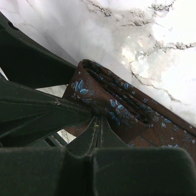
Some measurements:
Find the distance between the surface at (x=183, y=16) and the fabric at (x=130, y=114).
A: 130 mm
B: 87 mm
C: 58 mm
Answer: B
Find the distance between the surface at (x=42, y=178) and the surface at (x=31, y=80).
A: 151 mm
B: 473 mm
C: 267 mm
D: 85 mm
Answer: A
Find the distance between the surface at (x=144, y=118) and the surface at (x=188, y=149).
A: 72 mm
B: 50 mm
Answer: B
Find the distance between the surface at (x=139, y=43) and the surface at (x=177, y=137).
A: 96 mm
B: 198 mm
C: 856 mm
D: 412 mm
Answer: A
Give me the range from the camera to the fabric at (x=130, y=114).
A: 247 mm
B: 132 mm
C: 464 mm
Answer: B
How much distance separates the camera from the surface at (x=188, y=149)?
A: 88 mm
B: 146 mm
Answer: B
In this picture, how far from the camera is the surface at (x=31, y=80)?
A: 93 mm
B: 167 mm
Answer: B
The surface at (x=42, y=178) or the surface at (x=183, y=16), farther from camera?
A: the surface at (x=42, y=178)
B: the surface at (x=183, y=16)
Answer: B
